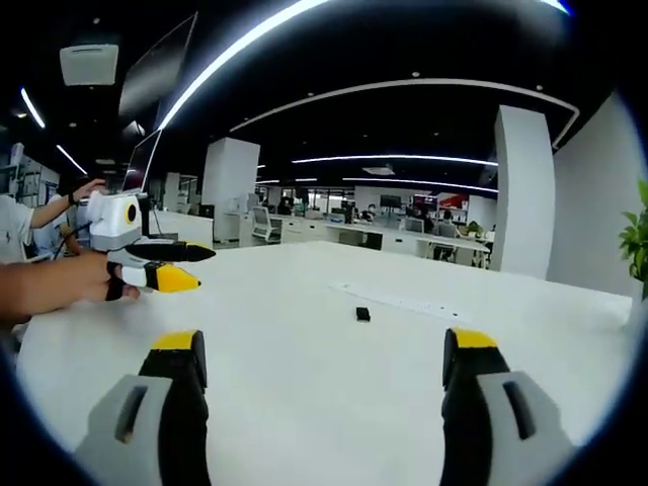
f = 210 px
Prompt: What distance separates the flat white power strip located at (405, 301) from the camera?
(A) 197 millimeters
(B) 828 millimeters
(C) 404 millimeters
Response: (C) 404 millimeters

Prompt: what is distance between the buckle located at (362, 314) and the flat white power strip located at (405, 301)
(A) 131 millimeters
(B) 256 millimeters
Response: (A) 131 millimeters

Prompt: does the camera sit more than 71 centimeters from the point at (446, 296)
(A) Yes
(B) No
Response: (B) No

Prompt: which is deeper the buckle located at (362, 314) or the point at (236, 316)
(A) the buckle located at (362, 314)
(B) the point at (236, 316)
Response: (A) the buckle located at (362, 314)

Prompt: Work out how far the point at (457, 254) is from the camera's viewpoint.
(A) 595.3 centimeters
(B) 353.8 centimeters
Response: (B) 353.8 centimeters

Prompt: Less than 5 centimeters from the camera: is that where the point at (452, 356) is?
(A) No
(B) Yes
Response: (A) No

